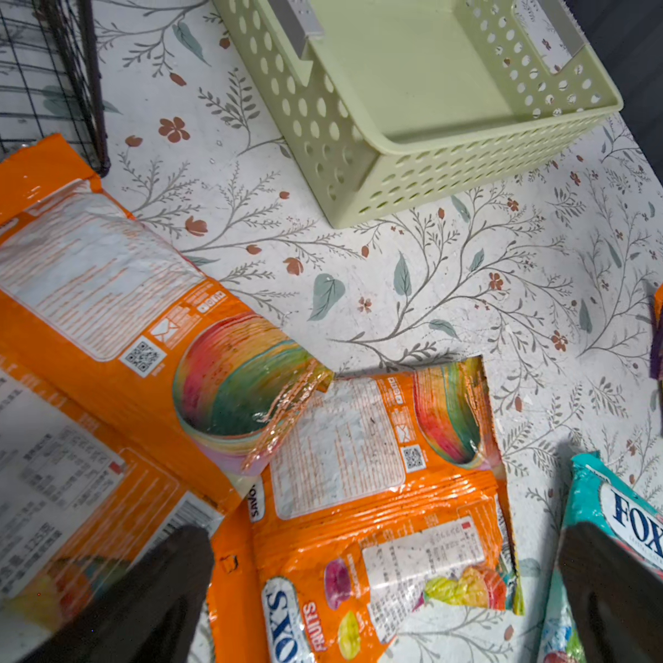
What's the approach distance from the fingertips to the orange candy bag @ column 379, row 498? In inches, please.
2.4 inches ahead.

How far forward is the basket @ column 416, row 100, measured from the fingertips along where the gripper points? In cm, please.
Approx. 30.8 centimeters.

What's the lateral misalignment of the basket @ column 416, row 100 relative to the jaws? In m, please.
0.031 meters to the right, approximately.

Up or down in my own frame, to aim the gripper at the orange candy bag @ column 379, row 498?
It's down.

